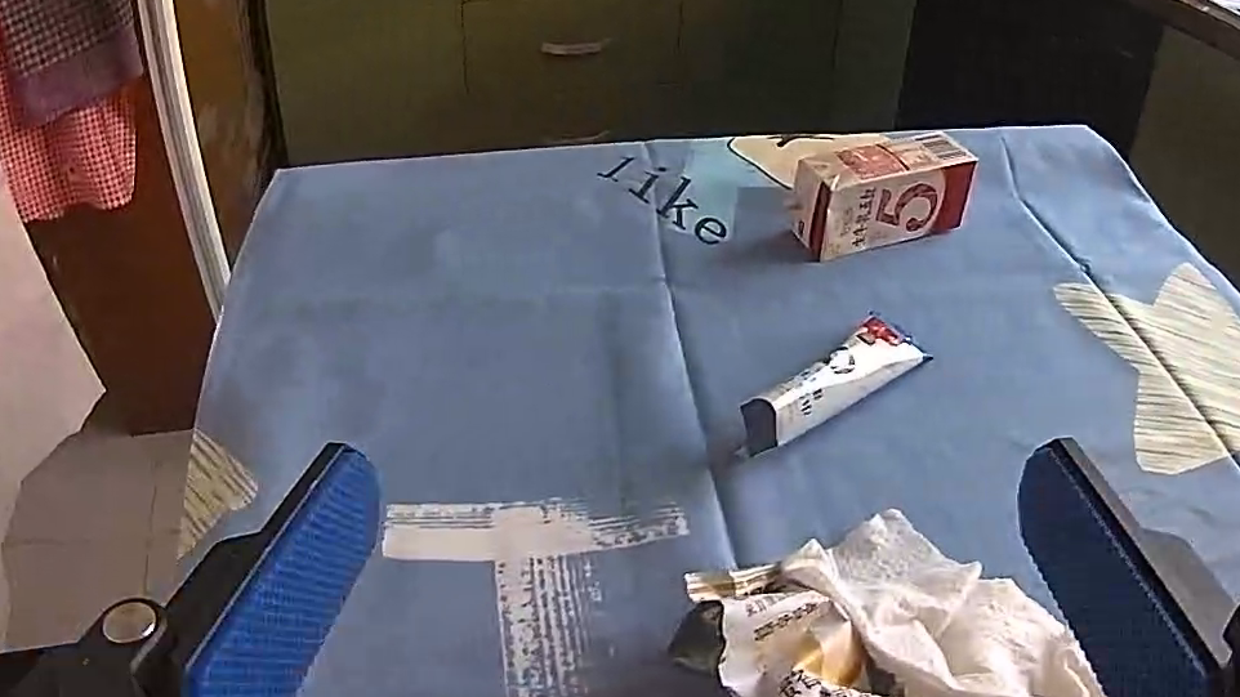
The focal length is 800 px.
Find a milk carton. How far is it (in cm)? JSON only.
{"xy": [884, 195], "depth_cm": 45.3}
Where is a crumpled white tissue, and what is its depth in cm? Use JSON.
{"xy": [968, 633], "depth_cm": 23.8}
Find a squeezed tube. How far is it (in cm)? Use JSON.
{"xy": [833, 384], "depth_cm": 32.9}
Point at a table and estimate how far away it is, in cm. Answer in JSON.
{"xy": [465, 291], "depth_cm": 40.6}
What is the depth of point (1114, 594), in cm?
7.7
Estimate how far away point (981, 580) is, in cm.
26.8
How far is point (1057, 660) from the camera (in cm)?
22.1
